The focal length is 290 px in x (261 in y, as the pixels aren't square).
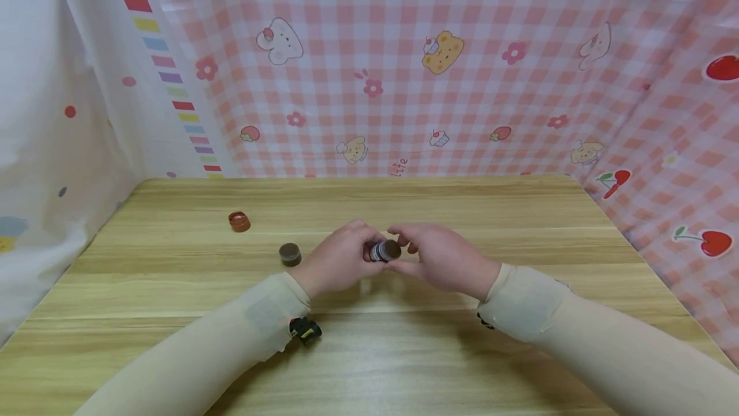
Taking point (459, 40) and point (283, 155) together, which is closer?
point (459, 40)

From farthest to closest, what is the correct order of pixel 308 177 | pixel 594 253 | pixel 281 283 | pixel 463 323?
pixel 308 177, pixel 594 253, pixel 463 323, pixel 281 283

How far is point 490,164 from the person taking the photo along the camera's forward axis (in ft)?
2.176

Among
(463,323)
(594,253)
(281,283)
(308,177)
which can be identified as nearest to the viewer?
(281,283)

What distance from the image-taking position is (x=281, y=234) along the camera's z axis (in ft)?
1.818

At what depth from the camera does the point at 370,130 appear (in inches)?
22.79

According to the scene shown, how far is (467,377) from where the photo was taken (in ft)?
1.244

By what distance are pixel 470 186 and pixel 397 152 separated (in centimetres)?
19.6

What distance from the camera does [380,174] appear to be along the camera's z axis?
671 millimetres

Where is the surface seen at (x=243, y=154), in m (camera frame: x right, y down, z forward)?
(-0.277, -0.129, 0.622)

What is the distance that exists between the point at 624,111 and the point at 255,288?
683mm

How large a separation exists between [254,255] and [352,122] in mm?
332

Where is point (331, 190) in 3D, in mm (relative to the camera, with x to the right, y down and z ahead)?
(-92, -44, 647)

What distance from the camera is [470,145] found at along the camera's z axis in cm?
62.0

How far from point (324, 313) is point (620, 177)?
63.3 centimetres

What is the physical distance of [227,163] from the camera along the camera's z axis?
62.2 centimetres

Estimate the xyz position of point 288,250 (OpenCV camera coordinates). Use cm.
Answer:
(-14.1, 7.9, 48.4)

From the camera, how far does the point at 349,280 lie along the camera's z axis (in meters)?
0.367

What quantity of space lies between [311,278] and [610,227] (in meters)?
0.583

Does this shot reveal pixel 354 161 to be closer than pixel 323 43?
No

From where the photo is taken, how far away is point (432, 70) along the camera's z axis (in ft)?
1.598

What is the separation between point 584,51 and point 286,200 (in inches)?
23.75

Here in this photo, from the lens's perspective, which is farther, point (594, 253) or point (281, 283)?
point (594, 253)
